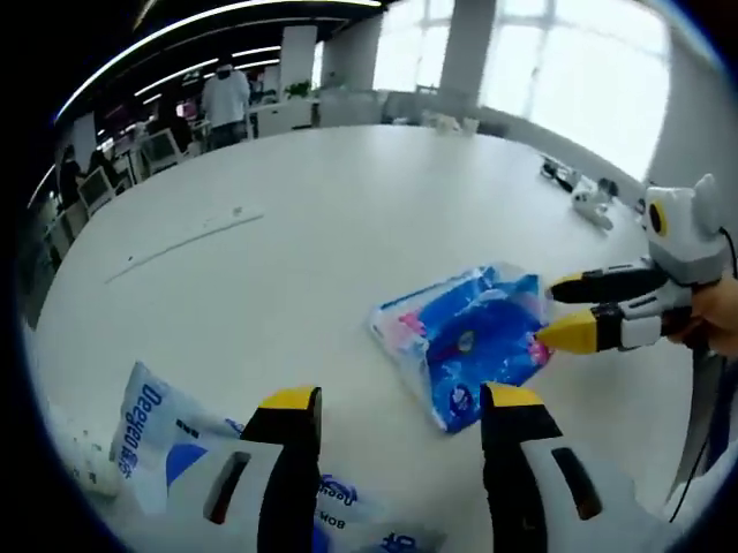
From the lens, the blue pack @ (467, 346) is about 16.2 centimetres away.
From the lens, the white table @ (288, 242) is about 24.0 centimetres away.
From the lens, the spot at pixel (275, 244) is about 23.7 centimetres away.
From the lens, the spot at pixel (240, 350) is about 15.1 centimetres away.
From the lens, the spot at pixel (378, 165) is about 42.9 centimetres away.
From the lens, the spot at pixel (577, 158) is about 131.0 centimetres away.
